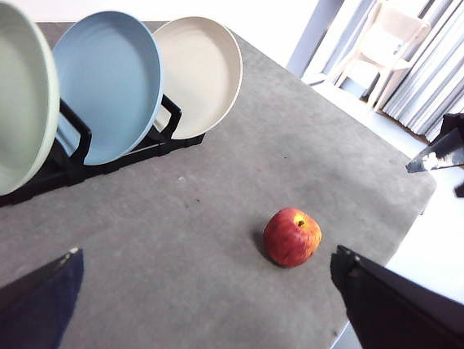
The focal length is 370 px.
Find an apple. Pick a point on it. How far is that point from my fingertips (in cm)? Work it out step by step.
Where the fingertips would meet: pixel (209, 259), depth ≈ 13.3 cm
Apple: pixel (291, 233), depth ≈ 46.7 cm
Forward = object depth − fingertip depth = 46.7 − 13.3 = 33.4 cm
Right of the fingertips ≈ 10.3 cm
Down from the fingertips ≈ 3.5 cm
Total distance = √(forward² + right² + down²) = √(33.4² + 10.3² + 3.5²) = 35.1 cm
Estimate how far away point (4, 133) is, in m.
0.425
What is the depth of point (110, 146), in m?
0.480
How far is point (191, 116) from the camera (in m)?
0.591
